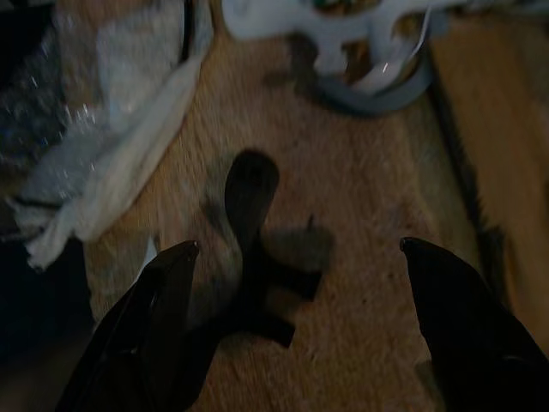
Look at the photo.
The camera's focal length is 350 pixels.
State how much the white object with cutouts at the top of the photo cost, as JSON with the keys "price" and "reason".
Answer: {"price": null, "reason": "The photo doesn't show what the object cost, so I can't tell."}
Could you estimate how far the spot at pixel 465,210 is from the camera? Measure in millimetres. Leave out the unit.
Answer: 162
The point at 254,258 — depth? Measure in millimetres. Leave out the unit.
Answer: 160
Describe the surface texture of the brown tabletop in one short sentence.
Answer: It has a streaky, mottled wood-like grain.
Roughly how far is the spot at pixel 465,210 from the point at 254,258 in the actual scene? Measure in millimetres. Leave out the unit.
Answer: 101
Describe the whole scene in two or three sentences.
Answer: A dimly lit, brown wooden surface is seen from above, with two dark gripper fingers reaching in from the bottom. A dark shape with a rounded end and short prongs is near the middle, and crumpled pale and clear plastic-like material lies at the upper left. A white object with cutouts and a grey curved part are at the top, and a rough-edged piece of wood runs along the right.
